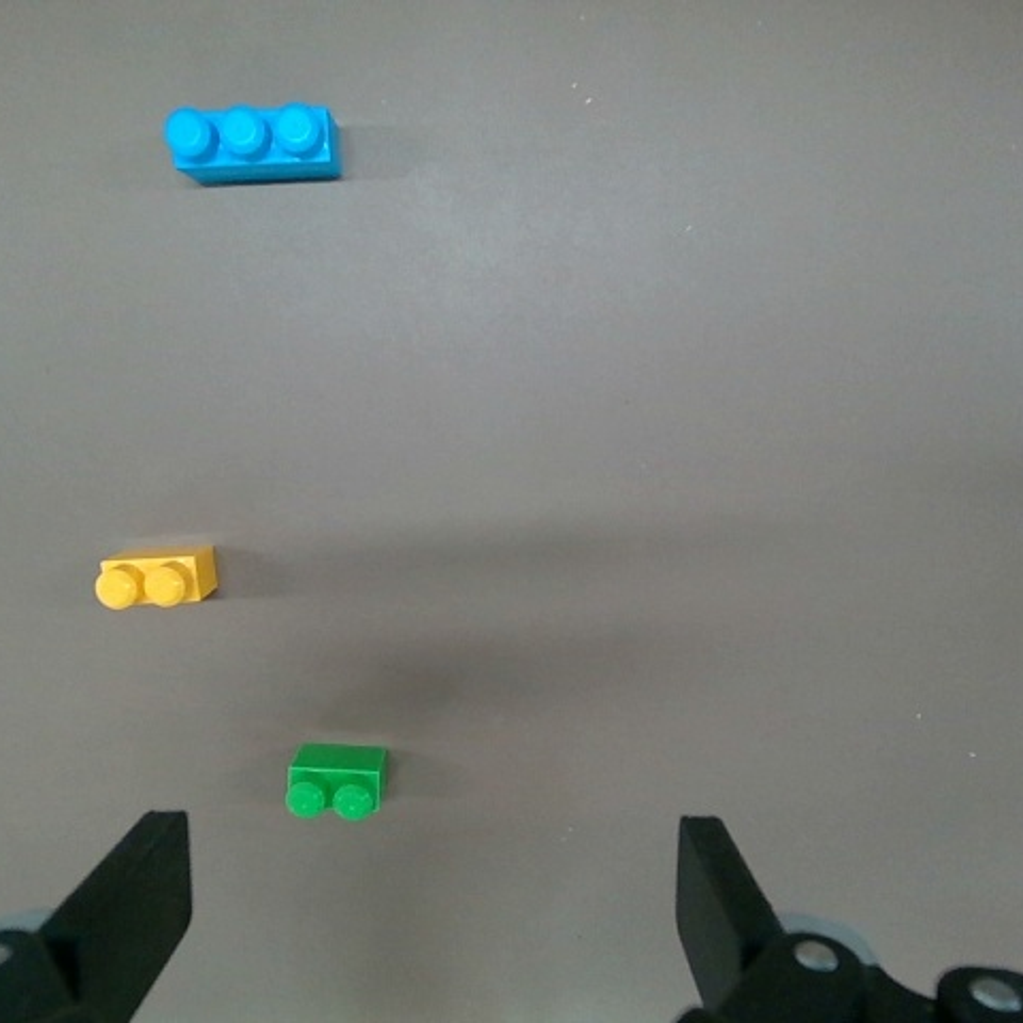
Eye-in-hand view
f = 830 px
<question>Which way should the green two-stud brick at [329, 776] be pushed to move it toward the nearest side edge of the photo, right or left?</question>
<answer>left</answer>
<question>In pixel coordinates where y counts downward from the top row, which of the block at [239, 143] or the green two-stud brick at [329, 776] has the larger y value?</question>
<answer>the green two-stud brick</answer>
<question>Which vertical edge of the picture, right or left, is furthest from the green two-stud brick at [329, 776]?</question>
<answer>right</answer>
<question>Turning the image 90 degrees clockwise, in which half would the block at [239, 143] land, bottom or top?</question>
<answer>top</answer>
